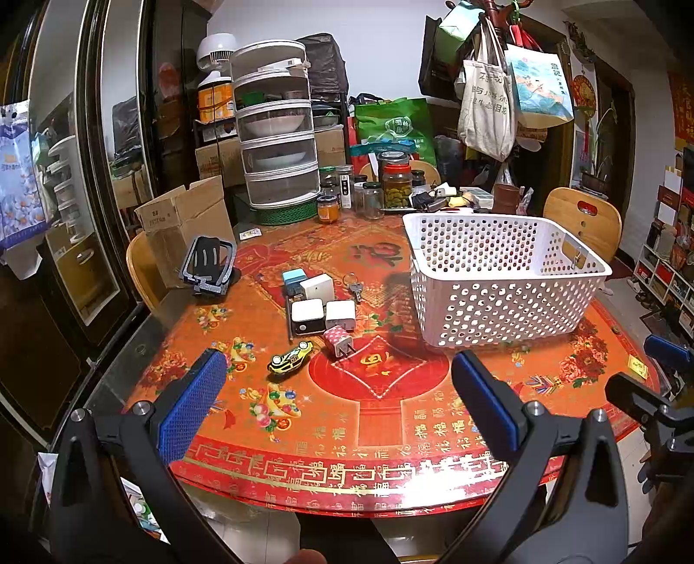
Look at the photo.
### What's the distance to pixel (419, 322) from the camera position (m)?
approx. 0.380 metres

### What's the distance to pixel (399, 277) from the camera position (m)?
approx. 0.503 metres

### What's the distance to pixel (298, 294) from the camera position (m)?
approx. 0.460 metres

### What's the distance to pixel (223, 144) from the camera position (m)?
approx. 1.097 metres

### What's the distance to pixel (244, 202) from the camera position (m)?
approx. 1.244 metres

### What's the distance to pixel (301, 292) from the camera position (m)?
approx. 0.421 metres

### Range to pixel (312, 88) (m)?
approx. 1.020 metres

### I'd like to know the distance between pixel (223, 144) and pixel (419, 322). Give it in m.
approx. 1.205 metres

